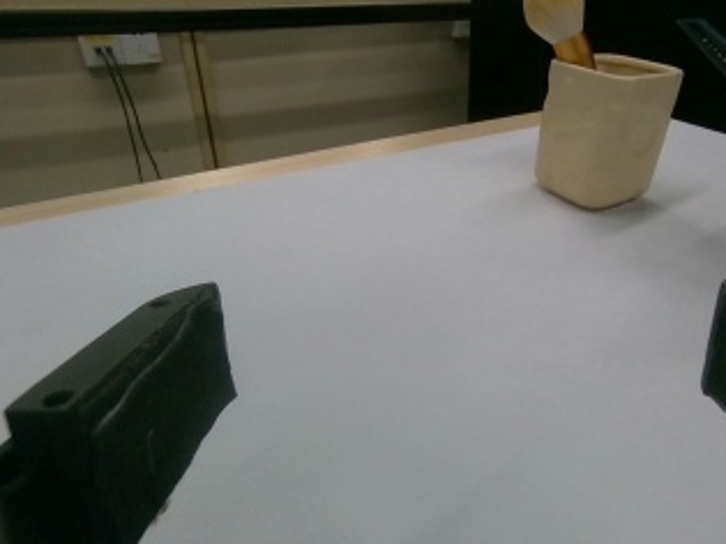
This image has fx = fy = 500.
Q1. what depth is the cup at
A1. 36.7 centimeters.

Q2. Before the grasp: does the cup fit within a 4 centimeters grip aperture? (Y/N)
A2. N.

